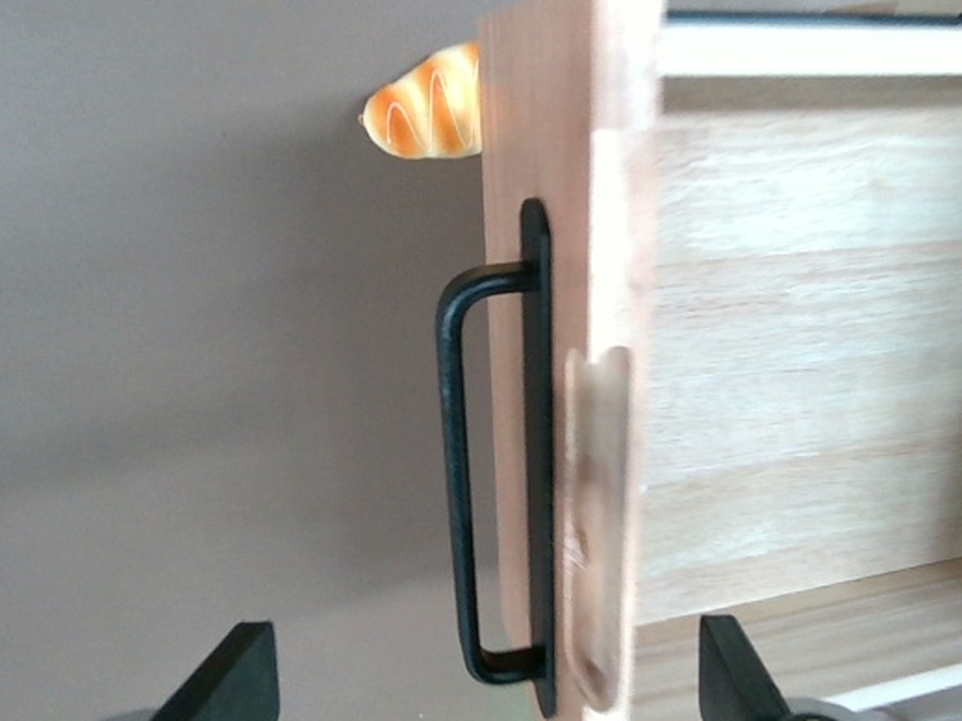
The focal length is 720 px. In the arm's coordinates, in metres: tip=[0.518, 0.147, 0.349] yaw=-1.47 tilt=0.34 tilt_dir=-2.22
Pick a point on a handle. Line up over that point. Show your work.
Handle: at (462, 466)
Where the gripper would land: (437, 437)
Error right in the picture ≈ 0.007 m
Error up in the picture ≈ -0.012 m
Picture right, in the arm's axes = (cos(yaw), sin(yaw)) = (cos(-1.47), sin(-1.47)) = (0.101, -0.995)
Picture up, in the arm's axes = (-sin(yaw), cos(yaw)) = (0.995, 0.101)
Move = error right × picture right + error up × picture up = 0.007 × (0.101, -0.995) + (-0.012) × (0.995, 0.101) = (-0.011, -0.008) m
New position = tip + move = (0.518, 0.147) + (-0.011, -0.008) = (0.507, 0.139) m
Length of the move = √((-0.011)² + (-0.008)²) = 0.014 m
Lined up already (within 0.02 m)? 0.014 < 0.02, so yes
